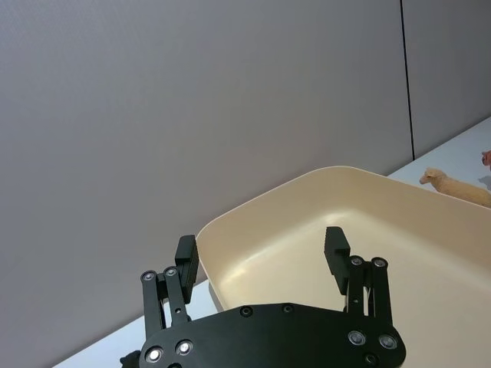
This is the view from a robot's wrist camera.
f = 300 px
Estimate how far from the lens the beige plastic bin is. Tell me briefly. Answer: 326 mm from the camera.
